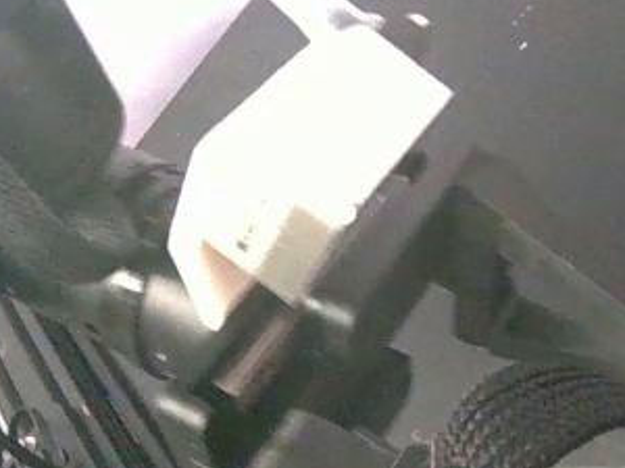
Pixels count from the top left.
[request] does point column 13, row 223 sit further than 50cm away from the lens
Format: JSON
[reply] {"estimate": false}
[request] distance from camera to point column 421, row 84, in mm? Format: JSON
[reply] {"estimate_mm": 155}
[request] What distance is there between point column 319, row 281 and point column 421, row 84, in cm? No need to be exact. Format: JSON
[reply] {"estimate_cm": 6}
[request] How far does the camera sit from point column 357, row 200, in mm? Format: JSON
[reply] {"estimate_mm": 149}
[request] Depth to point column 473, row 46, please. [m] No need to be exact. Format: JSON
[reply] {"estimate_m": 0.49}
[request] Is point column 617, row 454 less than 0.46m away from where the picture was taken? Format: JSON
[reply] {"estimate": true}
